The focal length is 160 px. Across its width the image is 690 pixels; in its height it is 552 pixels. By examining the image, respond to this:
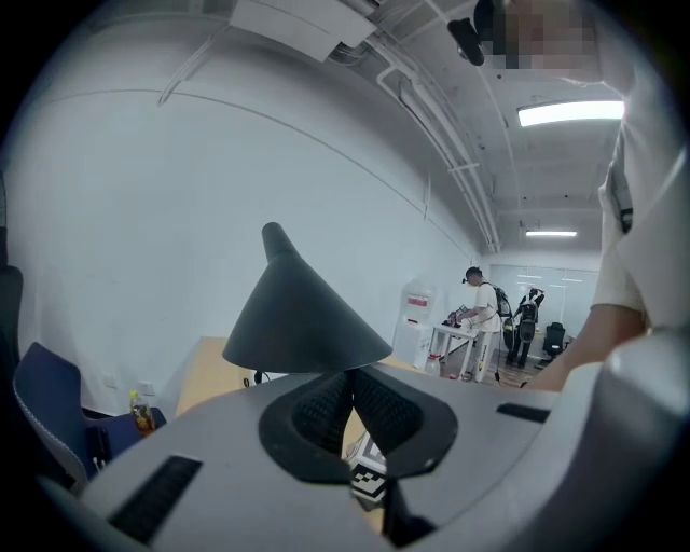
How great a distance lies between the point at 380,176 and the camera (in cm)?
133.6

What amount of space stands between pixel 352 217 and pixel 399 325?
1.143 metres

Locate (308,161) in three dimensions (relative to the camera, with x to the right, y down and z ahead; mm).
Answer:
(-257, -784, 939)

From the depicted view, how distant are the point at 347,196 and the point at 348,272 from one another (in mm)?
572

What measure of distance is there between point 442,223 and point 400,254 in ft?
3.993

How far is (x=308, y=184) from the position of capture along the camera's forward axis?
95.9 centimetres

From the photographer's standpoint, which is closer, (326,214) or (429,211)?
(326,214)

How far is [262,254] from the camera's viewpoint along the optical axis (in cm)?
84.0

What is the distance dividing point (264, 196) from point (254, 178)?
0.124m

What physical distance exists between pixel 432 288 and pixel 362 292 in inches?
29.32

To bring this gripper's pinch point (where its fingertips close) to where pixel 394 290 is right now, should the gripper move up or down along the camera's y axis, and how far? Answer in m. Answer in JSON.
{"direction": "down", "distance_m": 0.073}

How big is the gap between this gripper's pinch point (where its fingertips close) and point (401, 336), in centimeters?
162.8

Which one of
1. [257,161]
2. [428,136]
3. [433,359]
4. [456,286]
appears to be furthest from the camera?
[456,286]

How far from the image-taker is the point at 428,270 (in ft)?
6.394

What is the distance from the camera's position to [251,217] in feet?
2.575

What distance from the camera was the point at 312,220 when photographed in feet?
3.276

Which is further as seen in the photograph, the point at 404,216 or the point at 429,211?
the point at 429,211

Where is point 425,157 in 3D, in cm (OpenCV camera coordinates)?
(109.6, -168.5, 184.5)

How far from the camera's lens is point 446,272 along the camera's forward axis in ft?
7.685

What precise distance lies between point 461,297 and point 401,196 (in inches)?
105.01

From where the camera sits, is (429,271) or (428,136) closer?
(428,136)

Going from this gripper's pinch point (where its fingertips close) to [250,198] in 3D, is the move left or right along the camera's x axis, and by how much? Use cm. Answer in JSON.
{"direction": "left", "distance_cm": 54.1}

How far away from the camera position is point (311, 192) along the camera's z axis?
976mm

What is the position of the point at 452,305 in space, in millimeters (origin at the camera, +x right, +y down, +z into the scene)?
(1911, 510, 2636)

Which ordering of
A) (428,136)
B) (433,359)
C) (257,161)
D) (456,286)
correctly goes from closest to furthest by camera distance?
1. (257,161)
2. (428,136)
3. (433,359)
4. (456,286)

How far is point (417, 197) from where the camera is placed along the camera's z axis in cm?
172.3

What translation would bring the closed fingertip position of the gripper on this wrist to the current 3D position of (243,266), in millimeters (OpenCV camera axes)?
(-566, -112, 673)
